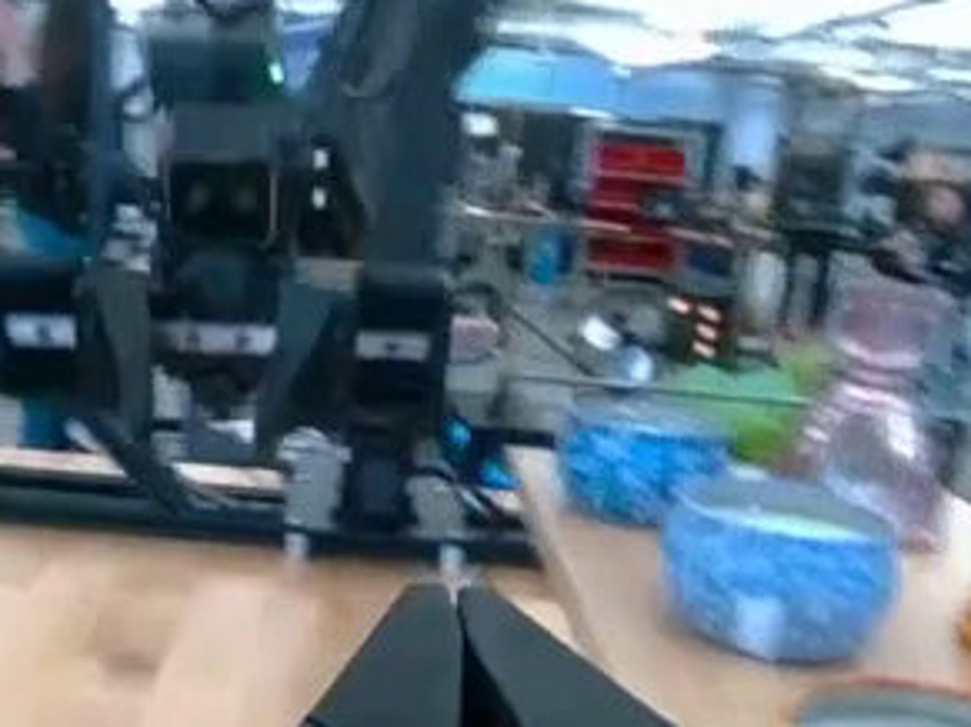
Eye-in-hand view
breadth of the blue-patterned candle tin at pixel (775,555) - 0.059 meters
viewer distance to the blue-patterned candle tin at pixel (775,555) - 0.278 meters
